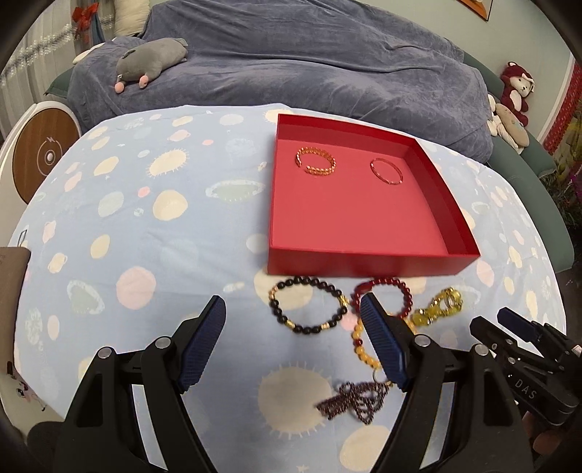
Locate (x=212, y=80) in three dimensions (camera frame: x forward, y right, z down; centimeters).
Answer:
(67.9, -30.6, -60.6)

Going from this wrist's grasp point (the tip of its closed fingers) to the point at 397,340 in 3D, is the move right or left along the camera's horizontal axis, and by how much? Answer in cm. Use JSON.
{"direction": "right", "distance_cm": 4.1}

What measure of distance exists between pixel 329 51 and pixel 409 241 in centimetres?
114.3

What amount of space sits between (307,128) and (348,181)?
109mm

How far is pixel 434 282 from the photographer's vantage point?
0.729ft

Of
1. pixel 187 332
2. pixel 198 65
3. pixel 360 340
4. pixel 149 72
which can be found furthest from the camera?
pixel 198 65

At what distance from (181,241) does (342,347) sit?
0.618ft

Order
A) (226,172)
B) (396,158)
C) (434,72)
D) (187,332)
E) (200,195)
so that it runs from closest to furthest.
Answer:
(187,332) → (200,195) → (226,172) → (396,158) → (434,72)

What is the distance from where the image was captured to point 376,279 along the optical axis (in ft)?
0.699

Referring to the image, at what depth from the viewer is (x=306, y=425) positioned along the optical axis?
0.434 feet

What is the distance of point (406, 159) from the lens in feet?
1.153

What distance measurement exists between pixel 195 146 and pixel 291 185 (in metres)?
0.173

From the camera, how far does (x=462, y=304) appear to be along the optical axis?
0.681ft

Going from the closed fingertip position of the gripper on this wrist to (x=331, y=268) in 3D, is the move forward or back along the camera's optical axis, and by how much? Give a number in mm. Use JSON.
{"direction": "forward", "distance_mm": 64}

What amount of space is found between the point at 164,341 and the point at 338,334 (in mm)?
152

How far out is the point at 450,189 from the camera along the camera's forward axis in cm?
34.0

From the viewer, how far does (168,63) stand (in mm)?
693

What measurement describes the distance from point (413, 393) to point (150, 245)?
249 mm

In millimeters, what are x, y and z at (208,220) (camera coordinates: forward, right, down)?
(234, -92, -17)

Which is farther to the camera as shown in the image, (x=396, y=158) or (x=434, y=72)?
(x=434, y=72)

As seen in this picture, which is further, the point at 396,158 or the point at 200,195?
the point at 396,158

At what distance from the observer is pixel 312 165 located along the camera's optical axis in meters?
0.308

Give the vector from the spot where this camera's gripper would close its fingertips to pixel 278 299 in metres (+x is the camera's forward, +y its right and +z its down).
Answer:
(0.064, -0.012, 0.022)

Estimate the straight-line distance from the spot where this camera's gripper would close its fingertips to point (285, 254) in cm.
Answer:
4.8

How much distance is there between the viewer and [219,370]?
0.152 meters

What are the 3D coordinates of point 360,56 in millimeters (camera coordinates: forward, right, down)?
(868, 367, -956)

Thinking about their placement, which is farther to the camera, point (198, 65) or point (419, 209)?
point (198, 65)
